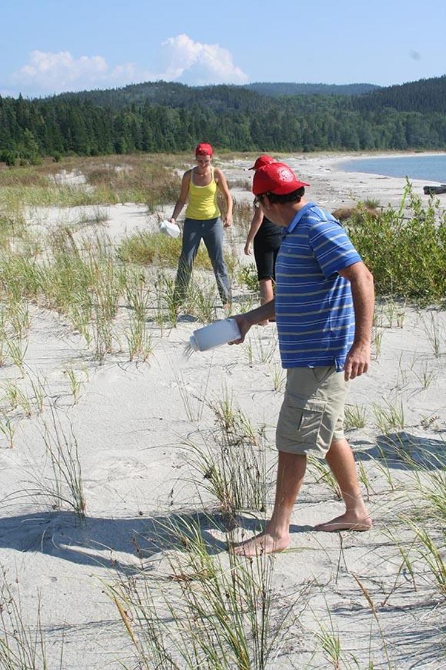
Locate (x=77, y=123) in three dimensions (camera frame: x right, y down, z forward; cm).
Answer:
(-1435, -2081, 7044)

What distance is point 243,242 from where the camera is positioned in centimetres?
1223

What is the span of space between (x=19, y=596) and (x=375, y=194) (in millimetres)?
23368

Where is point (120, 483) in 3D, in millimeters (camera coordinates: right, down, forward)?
(-519, 752, 3621)

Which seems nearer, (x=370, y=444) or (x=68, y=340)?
(x=370, y=444)

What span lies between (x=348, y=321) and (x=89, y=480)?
1.65 meters

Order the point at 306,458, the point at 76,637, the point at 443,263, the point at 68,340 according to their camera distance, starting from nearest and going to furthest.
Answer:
1. the point at 76,637
2. the point at 306,458
3. the point at 68,340
4. the point at 443,263

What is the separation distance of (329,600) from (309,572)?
0.24 meters

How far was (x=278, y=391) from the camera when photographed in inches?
192

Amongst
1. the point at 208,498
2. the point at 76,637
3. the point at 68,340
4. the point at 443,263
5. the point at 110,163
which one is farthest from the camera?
the point at 110,163

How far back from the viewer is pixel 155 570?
281 cm

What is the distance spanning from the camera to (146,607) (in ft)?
8.25

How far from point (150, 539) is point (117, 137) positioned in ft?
254

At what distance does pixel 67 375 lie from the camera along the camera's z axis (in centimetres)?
518

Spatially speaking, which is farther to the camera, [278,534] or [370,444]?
[370,444]

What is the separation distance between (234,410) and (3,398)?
1.48 meters

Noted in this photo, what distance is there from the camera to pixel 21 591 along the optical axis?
8.93 feet

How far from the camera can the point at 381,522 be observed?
10.2ft

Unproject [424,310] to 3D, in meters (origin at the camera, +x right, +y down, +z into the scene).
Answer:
(1.97, -0.24, 6.98)

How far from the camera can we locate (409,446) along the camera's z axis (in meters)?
3.86

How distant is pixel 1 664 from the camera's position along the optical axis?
2.23m

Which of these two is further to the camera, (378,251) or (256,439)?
(378,251)

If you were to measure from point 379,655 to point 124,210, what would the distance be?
15470 millimetres
